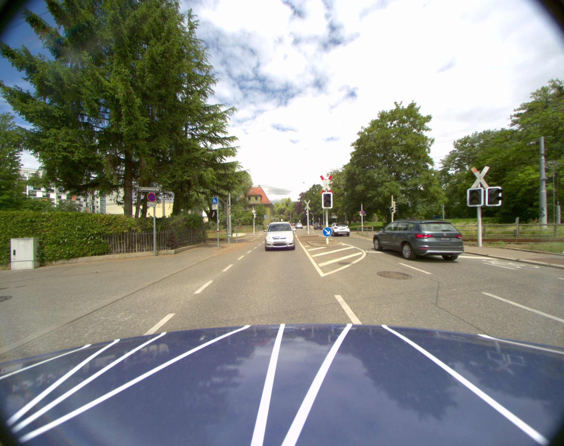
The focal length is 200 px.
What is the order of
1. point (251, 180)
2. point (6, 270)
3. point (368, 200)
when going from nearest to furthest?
point (6, 270)
point (368, 200)
point (251, 180)

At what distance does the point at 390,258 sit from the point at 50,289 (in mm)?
11644

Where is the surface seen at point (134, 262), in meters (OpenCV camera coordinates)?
(-6.49, 1.65, 8.67)

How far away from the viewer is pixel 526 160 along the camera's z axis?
27.4 metres

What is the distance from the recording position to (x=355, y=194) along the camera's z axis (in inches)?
1328

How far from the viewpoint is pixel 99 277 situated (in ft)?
21.5

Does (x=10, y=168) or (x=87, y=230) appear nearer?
(x=87, y=230)

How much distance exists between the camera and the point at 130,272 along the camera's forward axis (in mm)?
7119

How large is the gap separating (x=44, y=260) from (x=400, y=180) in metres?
34.7

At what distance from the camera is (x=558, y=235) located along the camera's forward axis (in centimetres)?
1520

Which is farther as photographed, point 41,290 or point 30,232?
point 30,232

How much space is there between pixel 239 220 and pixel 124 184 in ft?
106

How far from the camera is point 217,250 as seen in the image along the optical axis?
12352 mm

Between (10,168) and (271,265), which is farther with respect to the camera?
(10,168)

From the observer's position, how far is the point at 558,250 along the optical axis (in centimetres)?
835

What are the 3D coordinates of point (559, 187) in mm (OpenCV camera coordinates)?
(31362, -4238, 22446)

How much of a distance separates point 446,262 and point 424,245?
2.09 metres

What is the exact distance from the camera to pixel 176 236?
33.6ft

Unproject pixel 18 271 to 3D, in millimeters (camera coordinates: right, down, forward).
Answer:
(-9835, 1720, 7372)

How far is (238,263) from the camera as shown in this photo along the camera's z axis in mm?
8101

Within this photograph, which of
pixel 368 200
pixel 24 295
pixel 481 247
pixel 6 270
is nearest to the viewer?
pixel 24 295

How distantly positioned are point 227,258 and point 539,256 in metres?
13.4

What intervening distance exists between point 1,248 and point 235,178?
11.0 metres
